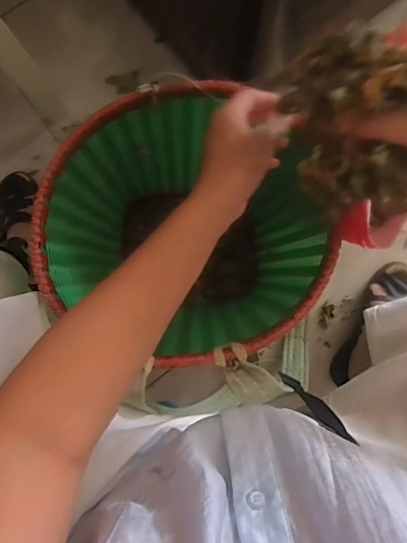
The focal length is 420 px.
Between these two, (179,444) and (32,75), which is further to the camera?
(32,75)

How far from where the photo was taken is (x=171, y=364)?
1.425ft

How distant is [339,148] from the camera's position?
27.8cm

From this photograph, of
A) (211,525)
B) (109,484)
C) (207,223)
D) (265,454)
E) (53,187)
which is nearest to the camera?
(211,525)

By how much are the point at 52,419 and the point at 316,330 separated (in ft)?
1.89

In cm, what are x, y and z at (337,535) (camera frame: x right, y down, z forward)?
(6.7, 13.1, 23.2)

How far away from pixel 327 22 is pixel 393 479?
0.73m

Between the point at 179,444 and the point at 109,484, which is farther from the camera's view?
the point at 109,484

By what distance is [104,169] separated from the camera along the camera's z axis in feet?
1.96

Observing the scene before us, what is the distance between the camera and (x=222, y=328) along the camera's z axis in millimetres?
552

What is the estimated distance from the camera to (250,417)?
0.30m

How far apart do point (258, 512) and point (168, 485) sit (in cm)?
6.2

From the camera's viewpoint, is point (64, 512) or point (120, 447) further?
point (120, 447)

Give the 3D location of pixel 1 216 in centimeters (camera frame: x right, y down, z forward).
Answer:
(-37.1, -10.1, 74.5)

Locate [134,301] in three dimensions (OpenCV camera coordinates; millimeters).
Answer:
(-47, 19, 288)

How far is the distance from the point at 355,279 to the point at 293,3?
0.51 m

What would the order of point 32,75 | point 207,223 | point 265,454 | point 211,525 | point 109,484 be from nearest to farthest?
point 211,525 → point 265,454 → point 207,223 → point 109,484 → point 32,75

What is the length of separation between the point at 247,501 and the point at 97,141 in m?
0.43

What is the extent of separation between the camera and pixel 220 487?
267 millimetres

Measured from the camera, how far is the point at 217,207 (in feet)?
1.04

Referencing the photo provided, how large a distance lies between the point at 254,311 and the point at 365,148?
34.0 centimetres

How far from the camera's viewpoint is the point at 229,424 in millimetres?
302

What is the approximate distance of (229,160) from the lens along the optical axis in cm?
32.2
